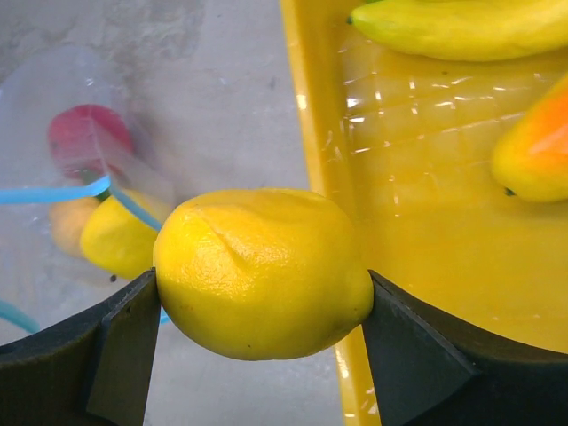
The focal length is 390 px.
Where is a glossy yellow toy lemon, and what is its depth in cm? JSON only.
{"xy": [264, 281], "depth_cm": 11.3}
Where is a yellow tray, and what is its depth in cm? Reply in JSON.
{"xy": [515, 264], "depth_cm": 25.6}
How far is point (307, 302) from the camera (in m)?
0.115
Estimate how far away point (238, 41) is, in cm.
35.7
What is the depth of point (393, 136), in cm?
29.2
